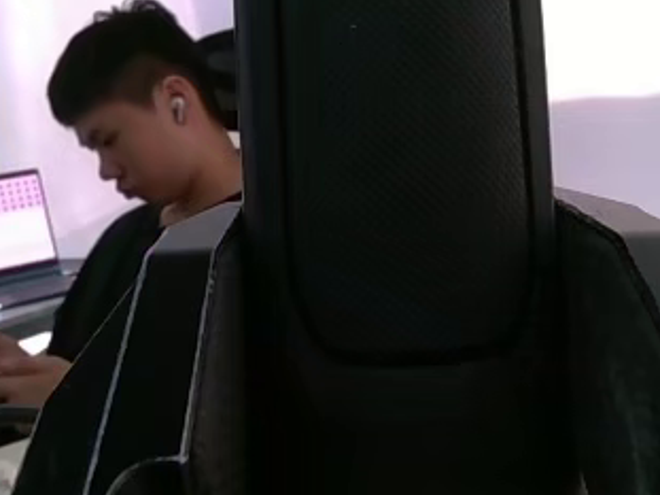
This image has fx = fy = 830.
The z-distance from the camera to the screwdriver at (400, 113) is 8 centimeters.
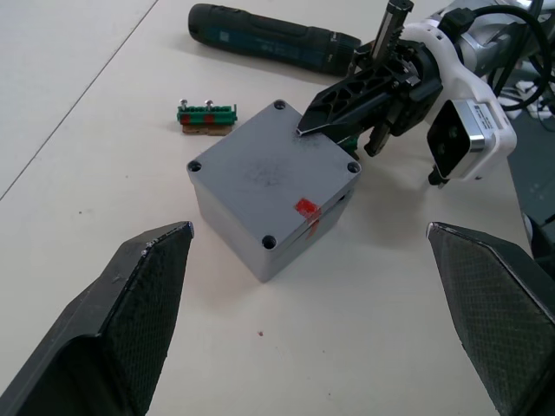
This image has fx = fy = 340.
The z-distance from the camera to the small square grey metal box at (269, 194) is 19 centimeters.
